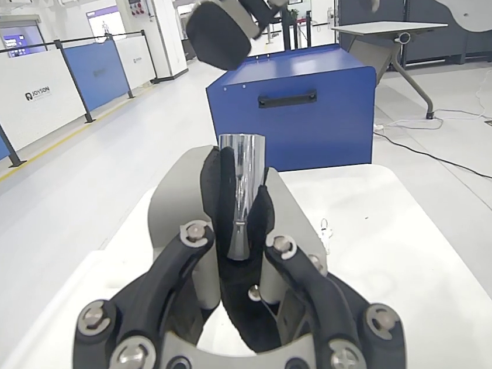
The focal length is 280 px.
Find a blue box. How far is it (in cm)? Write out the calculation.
Location: (311, 101)
Opposite edges: (212, 116), (373, 102)
Size in pixels = sqrt((373 - 212)**2 + (116 - 102)**2) = 162 px
True size ~ 39.9 cm
Distance from the camera = focal length * true size / size in pixels = 280 * 39.9 / 162 = 69.0 cm
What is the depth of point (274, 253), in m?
0.086
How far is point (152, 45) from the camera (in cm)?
600.4
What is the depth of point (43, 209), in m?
2.032
